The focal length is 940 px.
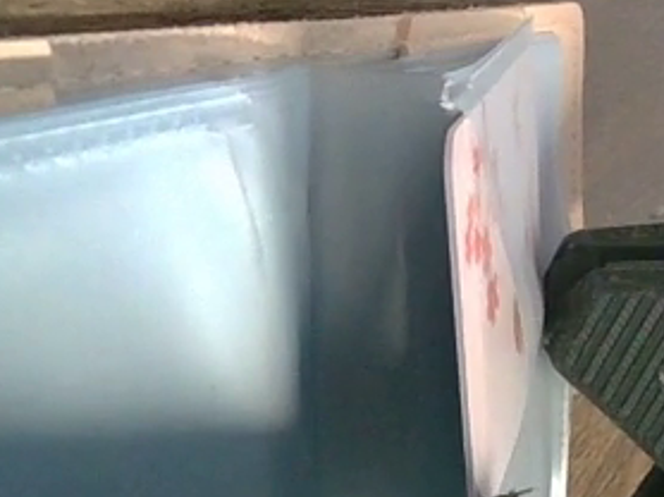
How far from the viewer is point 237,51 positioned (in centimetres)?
8.3

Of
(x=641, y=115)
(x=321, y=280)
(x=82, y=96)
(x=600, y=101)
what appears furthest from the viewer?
(x=641, y=115)

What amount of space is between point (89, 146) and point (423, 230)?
0.119ft

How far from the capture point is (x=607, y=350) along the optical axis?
0.121 meters

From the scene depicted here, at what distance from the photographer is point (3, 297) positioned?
0.064 metres

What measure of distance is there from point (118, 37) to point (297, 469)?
48 millimetres

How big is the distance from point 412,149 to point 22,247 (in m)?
0.040

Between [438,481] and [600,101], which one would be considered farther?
[600,101]

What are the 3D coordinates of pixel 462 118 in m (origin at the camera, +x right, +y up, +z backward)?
(0.012, 0.012, -0.085)

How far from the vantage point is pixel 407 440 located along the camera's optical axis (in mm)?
102

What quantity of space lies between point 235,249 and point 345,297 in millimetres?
18

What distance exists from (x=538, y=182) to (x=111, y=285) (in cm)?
7.0

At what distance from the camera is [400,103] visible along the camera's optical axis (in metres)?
0.091

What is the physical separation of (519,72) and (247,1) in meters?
0.041

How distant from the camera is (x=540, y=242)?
0.127 metres

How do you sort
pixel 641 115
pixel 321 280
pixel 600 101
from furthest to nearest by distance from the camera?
pixel 641 115, pixel 600 101, pixel 321 280

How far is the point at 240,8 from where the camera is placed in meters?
0.083

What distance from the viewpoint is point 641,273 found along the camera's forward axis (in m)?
0.119

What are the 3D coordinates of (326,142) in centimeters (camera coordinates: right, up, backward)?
(0.0, 1.0, -9.2)

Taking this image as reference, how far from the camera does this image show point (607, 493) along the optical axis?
0.218m

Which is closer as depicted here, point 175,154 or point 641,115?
point 175,154

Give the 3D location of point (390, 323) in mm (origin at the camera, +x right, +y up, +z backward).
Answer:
(6, -8, -98)

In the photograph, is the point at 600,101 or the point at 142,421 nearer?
the point at 142,421
